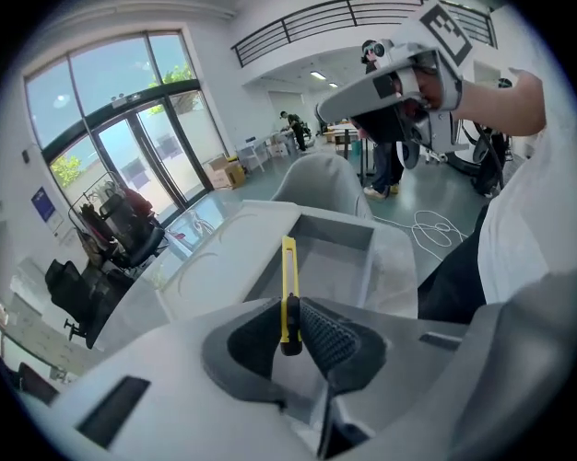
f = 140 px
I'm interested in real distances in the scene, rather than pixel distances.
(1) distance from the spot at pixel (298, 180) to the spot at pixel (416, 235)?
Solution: 1.097 m
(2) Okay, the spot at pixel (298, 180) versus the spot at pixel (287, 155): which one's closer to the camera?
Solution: the spot at pixel (298, 180)
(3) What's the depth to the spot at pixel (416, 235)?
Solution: 0.909 m
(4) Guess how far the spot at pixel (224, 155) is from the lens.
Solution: 3.151 m
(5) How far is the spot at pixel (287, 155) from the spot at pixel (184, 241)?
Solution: 4.134 m
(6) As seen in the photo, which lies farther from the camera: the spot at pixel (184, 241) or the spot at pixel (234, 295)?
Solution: the spot at pixel (184, 241)
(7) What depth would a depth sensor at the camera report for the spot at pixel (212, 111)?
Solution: 2.493 m
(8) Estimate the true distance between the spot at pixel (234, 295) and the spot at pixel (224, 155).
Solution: 3.950 m
